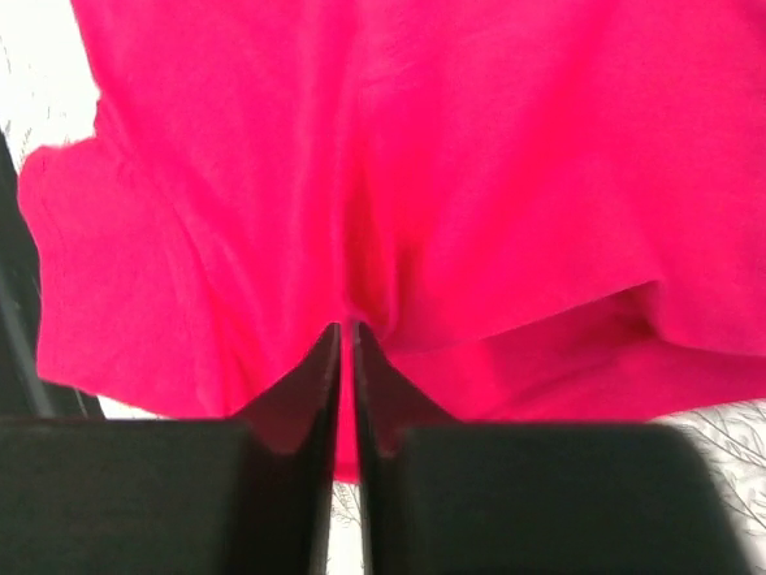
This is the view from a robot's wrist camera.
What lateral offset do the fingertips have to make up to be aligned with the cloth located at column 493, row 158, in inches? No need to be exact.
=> 2 inches to the right to line up with the cloth located at column 493, row 158.
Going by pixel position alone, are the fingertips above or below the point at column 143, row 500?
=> The fingertips appear above the point at column 143, row 500 in the photo.
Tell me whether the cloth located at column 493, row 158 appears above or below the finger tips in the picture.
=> The cloth located at column 493, row 158 appears above the finger tips in the picture.
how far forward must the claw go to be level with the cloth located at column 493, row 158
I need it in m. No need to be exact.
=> The cloth located at column 493, row 158 is 0.07 metres ahead.
